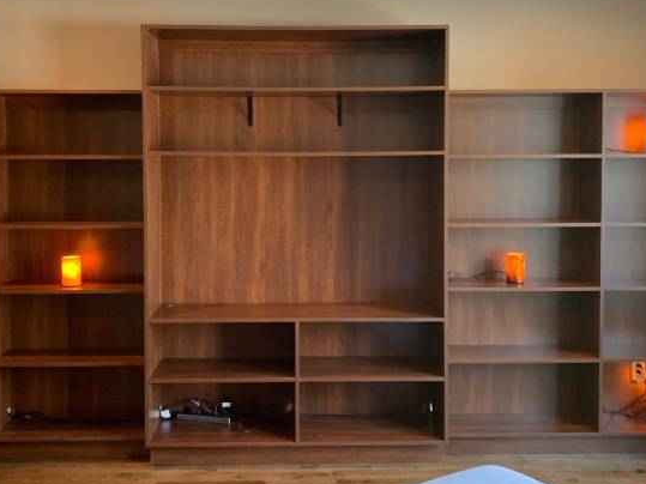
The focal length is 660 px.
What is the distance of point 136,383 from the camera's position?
143 inches

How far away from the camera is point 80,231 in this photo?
352 cm

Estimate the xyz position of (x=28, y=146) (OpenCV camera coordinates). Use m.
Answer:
(-1.56, -0.50, 3.43)

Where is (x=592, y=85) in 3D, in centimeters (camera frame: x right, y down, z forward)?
(145, -84, 360)

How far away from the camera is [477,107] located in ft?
11.6

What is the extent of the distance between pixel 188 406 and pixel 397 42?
2.24 metres

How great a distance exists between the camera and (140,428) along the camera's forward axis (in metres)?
3.49

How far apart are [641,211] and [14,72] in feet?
11.3

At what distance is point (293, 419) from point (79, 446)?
111 cm

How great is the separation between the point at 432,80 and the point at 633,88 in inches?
42.9

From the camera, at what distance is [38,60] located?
11.3 ft

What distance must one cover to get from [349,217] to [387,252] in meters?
0.28

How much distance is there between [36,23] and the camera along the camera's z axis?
3.41 meters

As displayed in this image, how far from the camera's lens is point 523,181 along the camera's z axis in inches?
142

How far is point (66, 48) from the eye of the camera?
343 centimetres

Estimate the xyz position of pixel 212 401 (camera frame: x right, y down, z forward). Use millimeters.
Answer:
(-604, 868, 3666)

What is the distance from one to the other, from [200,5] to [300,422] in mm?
2258

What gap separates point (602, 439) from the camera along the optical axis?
3560 mm
